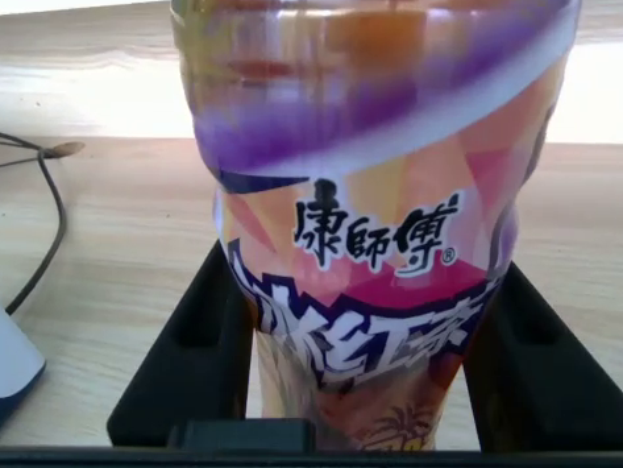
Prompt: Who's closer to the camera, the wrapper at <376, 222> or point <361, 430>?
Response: The wrapper at <376, 222>

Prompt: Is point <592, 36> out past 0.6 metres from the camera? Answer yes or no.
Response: No

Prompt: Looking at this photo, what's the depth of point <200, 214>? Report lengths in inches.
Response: Roughly 14.2 inches

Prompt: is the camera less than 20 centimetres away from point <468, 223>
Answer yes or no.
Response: Yes

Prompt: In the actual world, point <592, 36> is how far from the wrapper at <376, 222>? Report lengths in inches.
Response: Roughly 13.9 inches

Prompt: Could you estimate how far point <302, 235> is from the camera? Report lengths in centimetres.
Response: Roughly 6.9 centimetres

